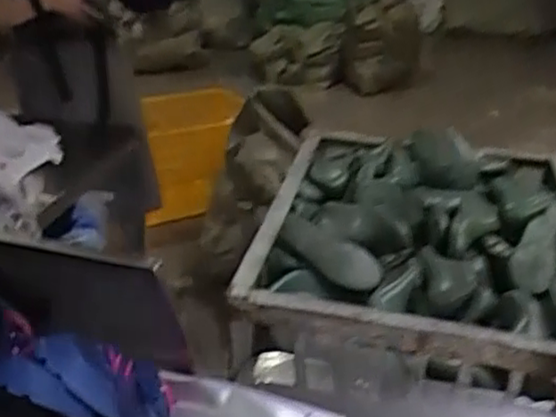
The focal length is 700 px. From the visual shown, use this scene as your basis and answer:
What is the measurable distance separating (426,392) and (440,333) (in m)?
0.089

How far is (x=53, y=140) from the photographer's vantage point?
1.304 m

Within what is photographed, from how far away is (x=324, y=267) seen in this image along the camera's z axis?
1.310 m

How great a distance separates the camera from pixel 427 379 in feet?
3.328

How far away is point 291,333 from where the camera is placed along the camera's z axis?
3.432ft

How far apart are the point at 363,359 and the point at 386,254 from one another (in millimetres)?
293

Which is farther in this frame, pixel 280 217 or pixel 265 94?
pixel 265 94

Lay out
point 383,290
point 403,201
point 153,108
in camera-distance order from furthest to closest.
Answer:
point 153,108 > point 403,201 > point 383,290

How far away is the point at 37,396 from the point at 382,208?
0.774 meters

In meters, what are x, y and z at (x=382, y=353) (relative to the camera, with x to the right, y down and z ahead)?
(0.154, 0.213, 1.025)

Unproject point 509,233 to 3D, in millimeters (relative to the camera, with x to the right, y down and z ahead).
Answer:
(430, 47, 1295)

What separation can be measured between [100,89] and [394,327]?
1984mm

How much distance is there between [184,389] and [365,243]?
526mm

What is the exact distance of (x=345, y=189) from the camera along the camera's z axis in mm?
1423

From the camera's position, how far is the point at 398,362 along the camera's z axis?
3.372ft

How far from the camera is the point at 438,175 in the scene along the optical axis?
152.4cm

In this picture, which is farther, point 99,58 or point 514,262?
point 99,58

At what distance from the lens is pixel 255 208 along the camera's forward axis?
7.335 feet

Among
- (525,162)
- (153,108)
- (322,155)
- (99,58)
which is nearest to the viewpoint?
(525,162)

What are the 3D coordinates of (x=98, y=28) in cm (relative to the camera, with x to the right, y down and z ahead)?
(-50.4, -50.4, 196.2)

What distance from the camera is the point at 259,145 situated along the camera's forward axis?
2.390 m

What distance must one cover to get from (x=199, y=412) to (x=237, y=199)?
4.650ft

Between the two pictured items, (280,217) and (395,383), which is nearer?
(395,383)
